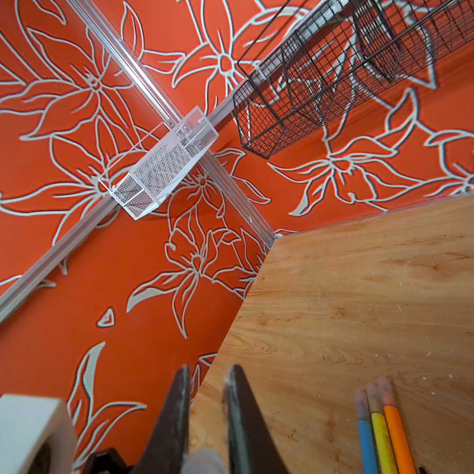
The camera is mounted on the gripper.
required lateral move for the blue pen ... Right
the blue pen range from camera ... 359 mm
